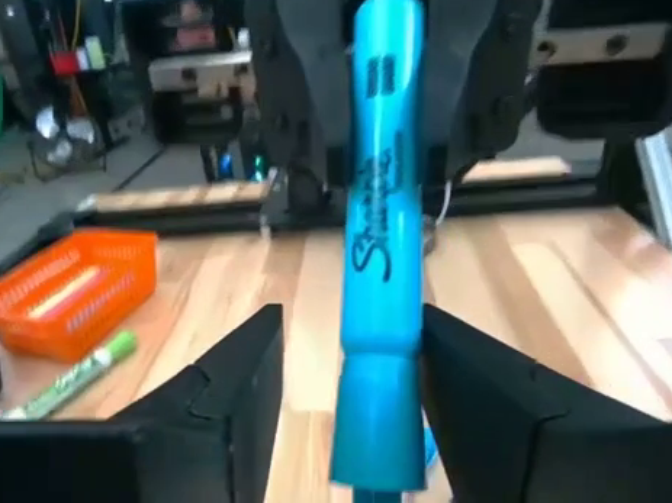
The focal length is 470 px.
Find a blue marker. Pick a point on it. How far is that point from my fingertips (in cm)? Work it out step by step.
Where the fingertips would meet: pixel (351, 328), depth ≈ 11.0 cm
Blue marker: pixel (378, 461), depth ≈ 8.4 cm
Ahead = object depth - fingertip depth = 8.4 - 11.0 = -2.6 cm
Right of the fingertips ≈ 0.2 cm
Down from the fingertips ≈ 1.9 cm
Distance = sqrt(ahead^2 + right^2 + down^2) = sqrt((-2.6)^2 + 0.2^2 + 1.9^2) = 3.2 cm
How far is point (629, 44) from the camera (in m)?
0.147
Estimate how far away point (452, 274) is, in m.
0.463
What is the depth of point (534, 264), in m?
0.460
